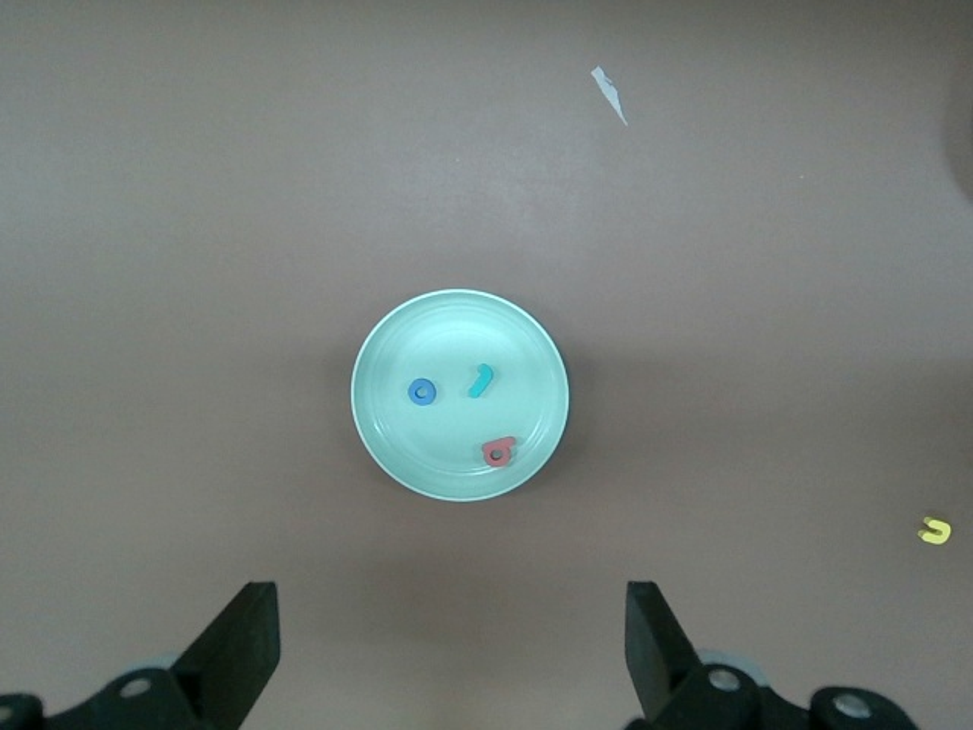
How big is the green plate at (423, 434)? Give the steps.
Real size ≈ 19.7 cm
Opposite edges: (351, 395), (567, 395)
Apparent size = 567 - 351 = 216 px
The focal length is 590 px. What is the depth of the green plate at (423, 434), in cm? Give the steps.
Depth = focal length · real size / apparent size = 590 · 19.7 / 216 = 53.8 cm
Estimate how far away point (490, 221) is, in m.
0.530
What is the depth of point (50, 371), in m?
0.571
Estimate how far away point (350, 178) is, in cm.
52.7
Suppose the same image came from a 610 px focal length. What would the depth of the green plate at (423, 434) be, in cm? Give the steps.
Depth = focal length · real size / apparent size = 610 · 19.7 / 216 = 55.6 cm
